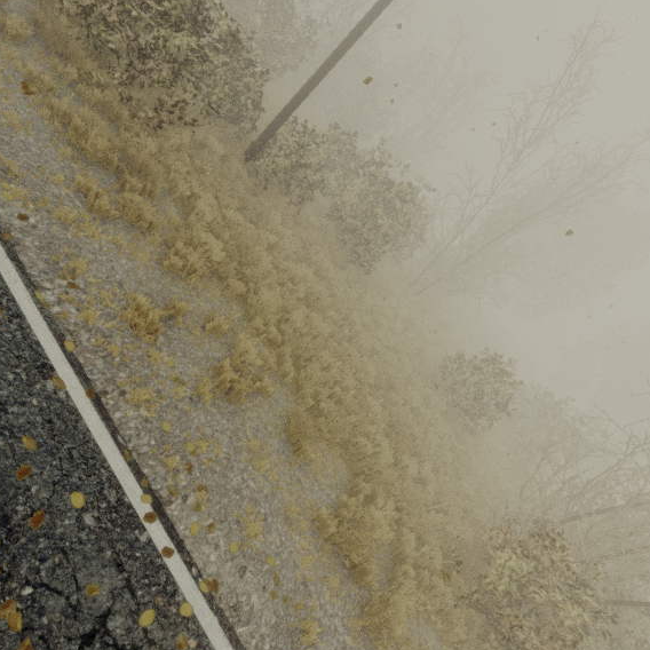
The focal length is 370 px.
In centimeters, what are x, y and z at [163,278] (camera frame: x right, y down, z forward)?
(-272, -77, 611)

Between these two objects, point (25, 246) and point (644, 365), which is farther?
point (644, 365)

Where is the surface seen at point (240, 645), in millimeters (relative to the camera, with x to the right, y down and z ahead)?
(-908, 3453, 3831)

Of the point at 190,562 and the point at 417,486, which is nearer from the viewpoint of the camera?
the point at 190,562

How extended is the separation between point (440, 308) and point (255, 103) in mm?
14645

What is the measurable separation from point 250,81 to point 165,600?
12.4 metres

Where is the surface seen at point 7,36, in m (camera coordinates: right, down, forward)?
(-5.60, -5.08, 6.50)

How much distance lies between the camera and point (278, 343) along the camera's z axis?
7.62m

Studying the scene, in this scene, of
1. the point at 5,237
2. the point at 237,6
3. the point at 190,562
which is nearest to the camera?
the point at 190,562

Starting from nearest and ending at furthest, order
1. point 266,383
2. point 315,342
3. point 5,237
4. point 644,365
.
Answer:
point 5,237 < point 266,383 < point 315,342 < point 644,365

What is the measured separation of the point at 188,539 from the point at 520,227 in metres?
17.6

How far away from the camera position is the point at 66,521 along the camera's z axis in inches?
126

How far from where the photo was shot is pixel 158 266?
20.3 ft

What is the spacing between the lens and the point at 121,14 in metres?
7.66

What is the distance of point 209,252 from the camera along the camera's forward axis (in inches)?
272

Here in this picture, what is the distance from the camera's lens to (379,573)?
615 cm

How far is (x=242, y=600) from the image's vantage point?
416cm

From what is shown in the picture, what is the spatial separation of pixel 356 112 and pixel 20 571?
29365 mm

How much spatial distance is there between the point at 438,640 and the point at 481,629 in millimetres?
1367

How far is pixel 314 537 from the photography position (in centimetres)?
551

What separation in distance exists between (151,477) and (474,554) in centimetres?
834
